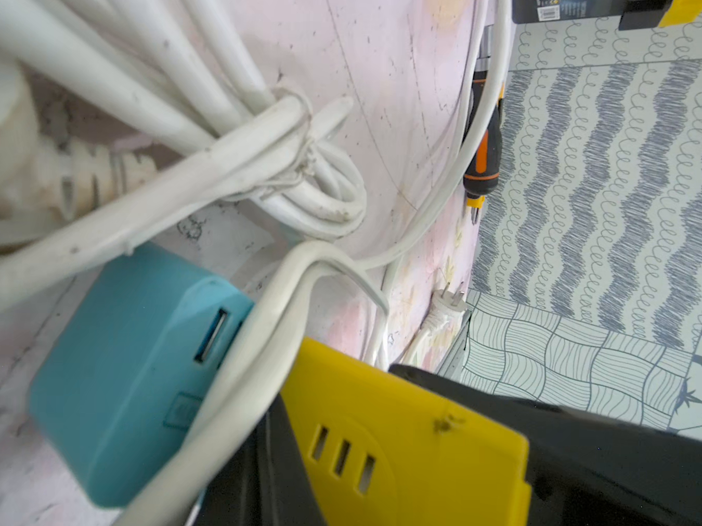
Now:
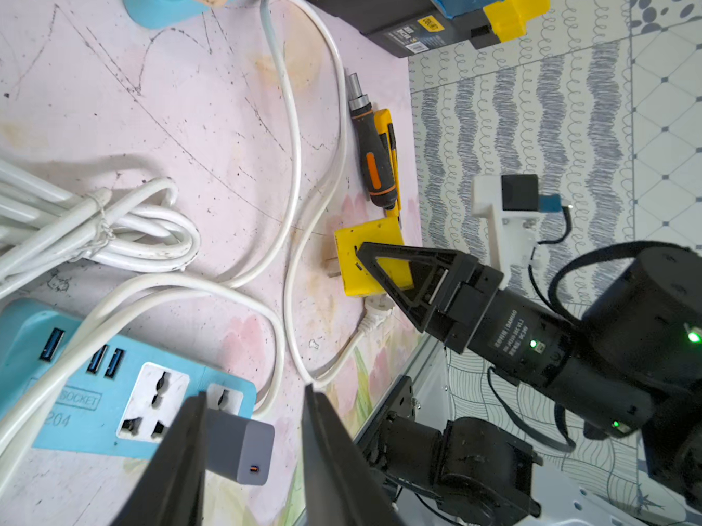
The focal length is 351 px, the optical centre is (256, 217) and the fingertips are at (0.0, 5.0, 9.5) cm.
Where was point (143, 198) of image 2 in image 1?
[337, 120]
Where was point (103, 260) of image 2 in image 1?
[273, 207]
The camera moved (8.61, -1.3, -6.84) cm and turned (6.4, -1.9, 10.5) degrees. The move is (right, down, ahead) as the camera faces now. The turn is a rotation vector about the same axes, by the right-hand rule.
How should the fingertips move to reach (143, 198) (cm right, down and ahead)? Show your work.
Same point in image 1: (337, 120)
Lens distortion: small
Without the rotation = (337, 120) rotated by (-6.4, 1.9, -10.5) degrees = (332, 147)
Parallax in x = 332 - 143 = 189 px
Pixels from centre = 332 - 256 = 76 px
Depth = (focal length * move right - pixels from centre * move ahead) / parallax = (351 * 8.61 - 76 * (-6.84)) / 189 = (3022.11 - (-519.84)) / 189 = 3541.95 / 189 = 18.7 cm
Right of the camera = (x - centre x) * depth / focal length = (143 - 256) * 18.7 / 351 = -6.0 cm
Down from the camera = (y - centre y) * depth / focal length = (198 - 217) * 18.7 / 351 = -1.0 cm
Offset = (right, down, depth) - fingertips = (-6.0, -1.0, 18.7) - (0.0, 5.0, 9.5) = (-6.0, -6.0, 9.2) cm
Between the fingers? no
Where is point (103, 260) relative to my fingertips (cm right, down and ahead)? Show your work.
Same point in image 1: (273, 207)
Lens distortion: small
Without the rotation = (273, 207) rotated by (-6.4, 1.9, -10.5) degrees = (286, 242)
Parallax in x = 286 - 103 = 183 px
Pixels from centre = 286 - 256 = 30 px
Depth = (focal length * move right - pixels from centre * move ahead) / parallax = (351 * 8.61 - 30 * (-6.84)) / 183 = (3022.11 - (-205.2)) / 183 = 3227.31 / 183 = 17.6 cm
Right of the camera ≈ -7.7 cm
Down from the camera ≈ 2.0 cm
Offset = (right, down, depth) - fingertips = (-7.7, 2.0, 17.6) - (0.0, 5.0, 9.5) = (-7.7, -3.0, 8.1) cm
Between the fingers? no
